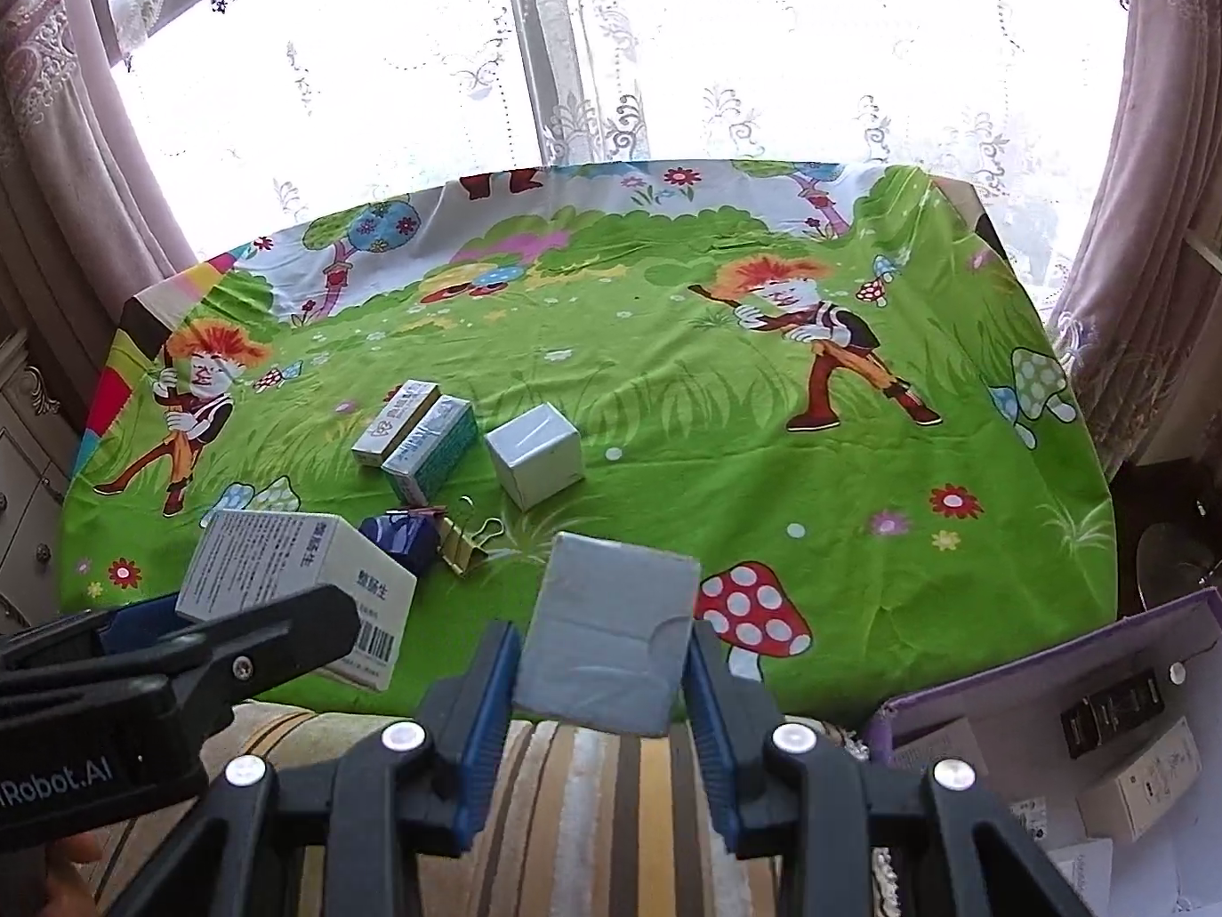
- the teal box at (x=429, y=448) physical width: 4 cm.
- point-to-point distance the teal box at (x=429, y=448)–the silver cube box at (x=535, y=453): 8 cm.
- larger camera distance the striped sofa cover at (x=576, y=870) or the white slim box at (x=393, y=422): The white slim box.
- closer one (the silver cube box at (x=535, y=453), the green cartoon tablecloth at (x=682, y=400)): The silver cube box.
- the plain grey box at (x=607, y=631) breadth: 3 cm.
